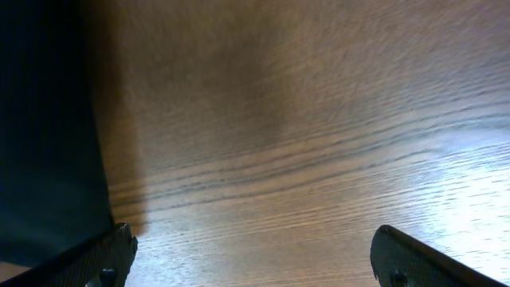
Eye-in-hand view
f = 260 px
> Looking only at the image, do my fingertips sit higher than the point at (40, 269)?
Yes.
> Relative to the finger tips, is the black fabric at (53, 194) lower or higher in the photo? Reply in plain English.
The black fabric at (53, 194) is higher in the photo.
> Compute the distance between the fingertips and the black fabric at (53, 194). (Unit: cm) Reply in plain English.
From the fingertips, the distance to the black fabric at (53, 194) comes to 17.8 centimetres.
